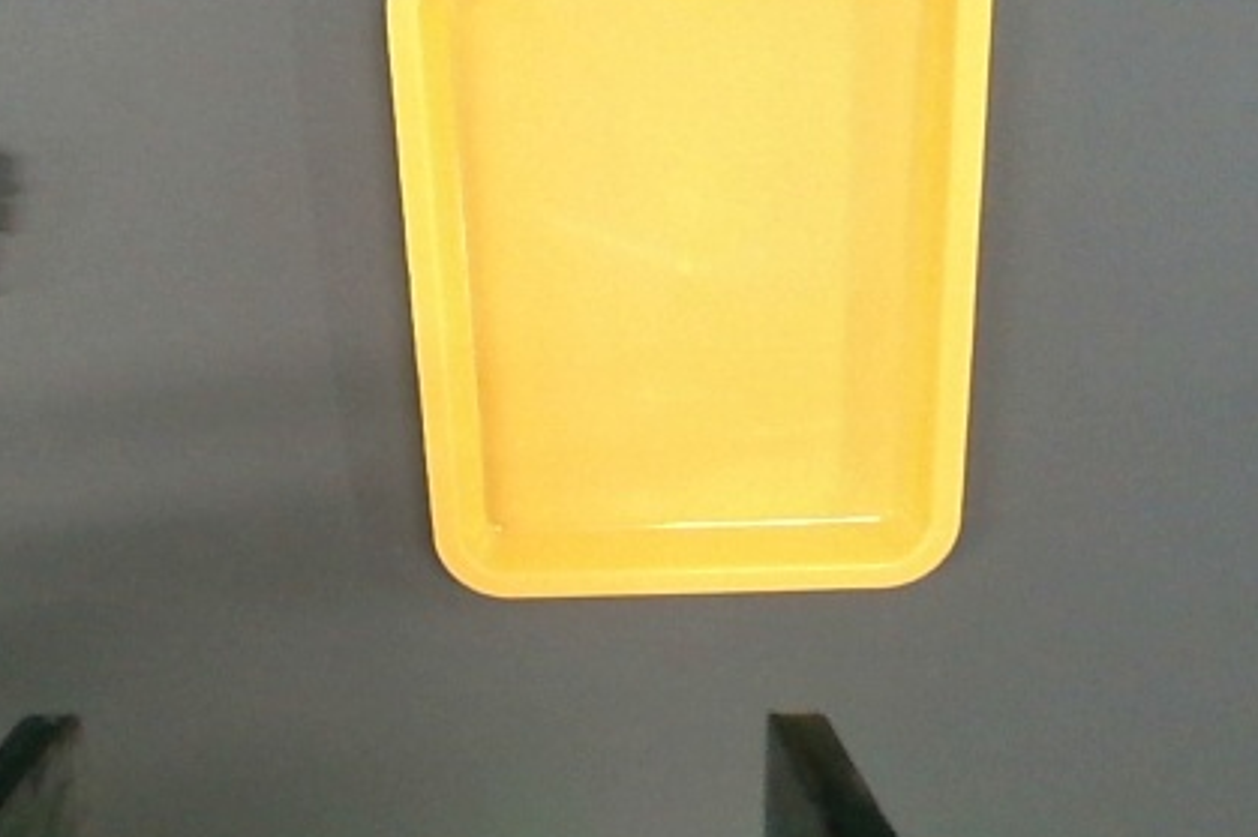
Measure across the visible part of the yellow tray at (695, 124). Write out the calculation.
Actual size ≈ 26.5 cm
Opposite edges: (409, 259), (976, 238)
Size in the image = √((976 - 409)² + (259 - 238)²) = 567 px
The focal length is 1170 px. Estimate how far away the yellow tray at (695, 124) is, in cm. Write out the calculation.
Distance = focal length · actual size / size in the image = 1170 · 26.5 / 567 = 54.7 cm
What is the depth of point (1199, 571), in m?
0.60
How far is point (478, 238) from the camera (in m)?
0.58
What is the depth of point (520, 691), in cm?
65.8
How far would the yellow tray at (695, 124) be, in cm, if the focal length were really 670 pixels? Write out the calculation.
Distance = focal length · actual size / size in the image = 670 · 26.5 / 567 = 31.3 cm
